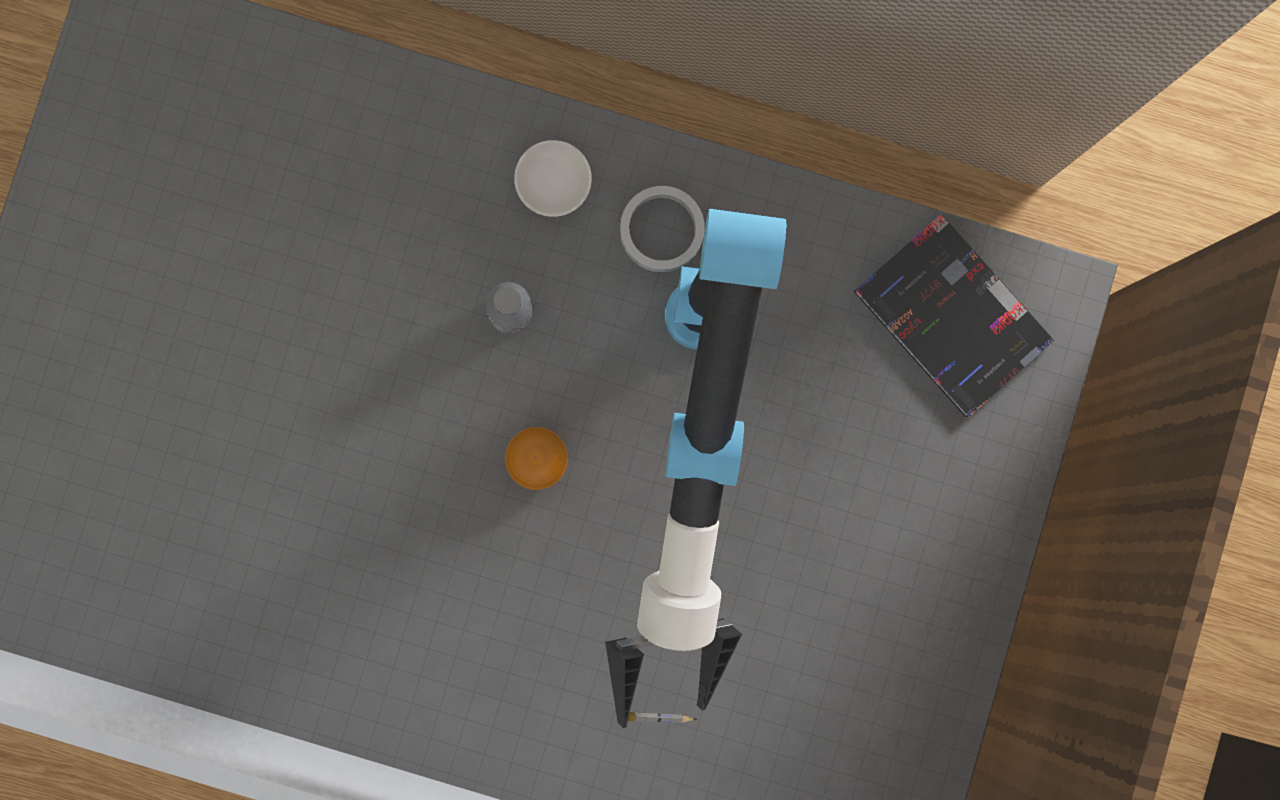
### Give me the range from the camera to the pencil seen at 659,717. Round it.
Somewhere near 2.1 m.

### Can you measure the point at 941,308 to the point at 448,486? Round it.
They're about 0.6 m apart.

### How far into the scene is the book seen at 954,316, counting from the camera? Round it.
The camera is 2.5 m from the book seen at 954,316.

